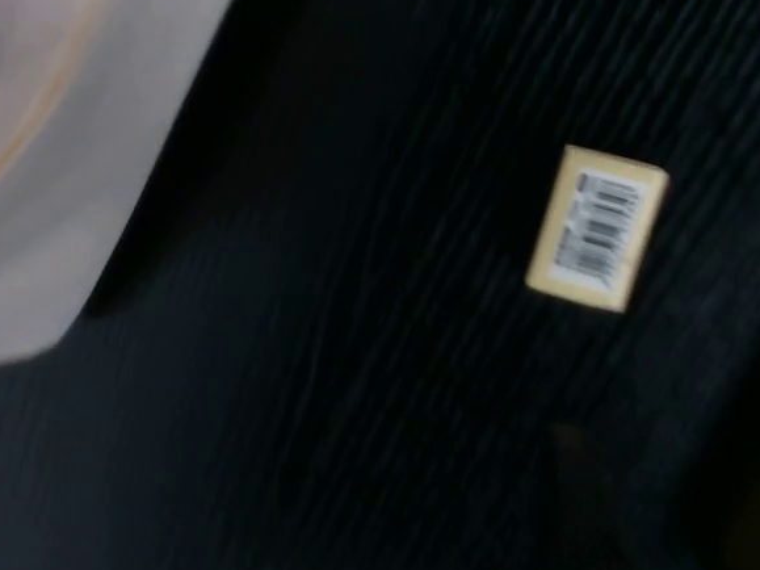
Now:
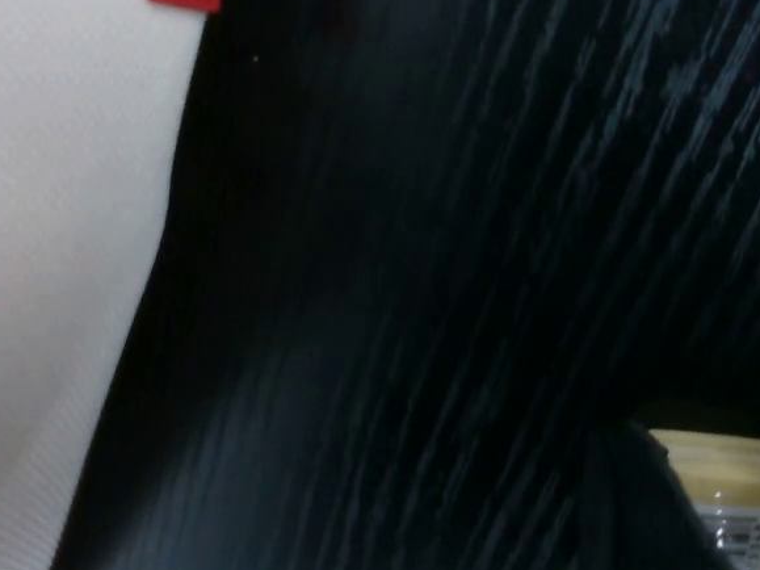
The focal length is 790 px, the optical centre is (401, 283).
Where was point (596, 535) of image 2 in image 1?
on the gripper
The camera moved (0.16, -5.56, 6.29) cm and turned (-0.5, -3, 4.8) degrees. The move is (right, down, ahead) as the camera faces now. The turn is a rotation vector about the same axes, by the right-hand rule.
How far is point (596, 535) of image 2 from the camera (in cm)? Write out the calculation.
Match in image 1: it moves with the camera, so can't triangulate
Depth ≈ 9.9 cm
